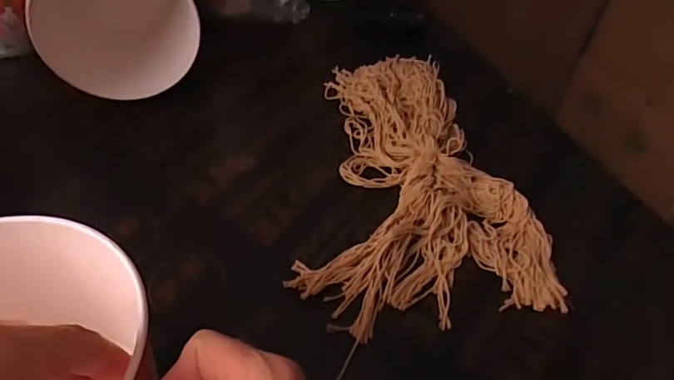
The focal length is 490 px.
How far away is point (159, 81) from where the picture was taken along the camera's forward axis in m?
0.574

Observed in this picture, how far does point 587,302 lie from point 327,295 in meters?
0.229

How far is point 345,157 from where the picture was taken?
524mm

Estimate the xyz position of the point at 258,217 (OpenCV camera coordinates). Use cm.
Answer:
(-7.5, 2.7, 46.5)

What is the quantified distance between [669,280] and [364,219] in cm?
27.2

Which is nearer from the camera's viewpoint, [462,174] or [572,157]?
[462,174]

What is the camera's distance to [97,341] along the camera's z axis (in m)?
0.220

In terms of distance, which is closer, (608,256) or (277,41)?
(608,256)

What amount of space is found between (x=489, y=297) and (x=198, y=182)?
0.984ft

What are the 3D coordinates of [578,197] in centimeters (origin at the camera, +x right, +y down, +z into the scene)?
(24.9, 0.7, 50.1)

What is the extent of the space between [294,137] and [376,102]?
10.4cm

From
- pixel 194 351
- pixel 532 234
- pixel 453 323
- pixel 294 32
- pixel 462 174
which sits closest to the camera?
pixel 194 351

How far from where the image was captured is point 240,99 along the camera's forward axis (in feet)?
1.916

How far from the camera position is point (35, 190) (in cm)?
47.3

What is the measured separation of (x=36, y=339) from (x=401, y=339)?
0.866 ft

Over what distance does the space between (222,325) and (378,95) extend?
312 millimetres

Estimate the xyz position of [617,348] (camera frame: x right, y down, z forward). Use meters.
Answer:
(0.227, 0.128, 0.393)

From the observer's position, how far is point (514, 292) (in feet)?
1.367

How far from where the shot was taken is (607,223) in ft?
1.540

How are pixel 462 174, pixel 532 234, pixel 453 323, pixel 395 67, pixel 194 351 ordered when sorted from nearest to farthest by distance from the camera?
pixel 194 351 → pixel 453 323 → pixel 532 234 → pixel 462 174 → pixel 395 67

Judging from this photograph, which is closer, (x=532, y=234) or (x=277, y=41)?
(x=532, y=234)

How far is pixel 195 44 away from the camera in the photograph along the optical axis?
0.560m

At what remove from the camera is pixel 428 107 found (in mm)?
541
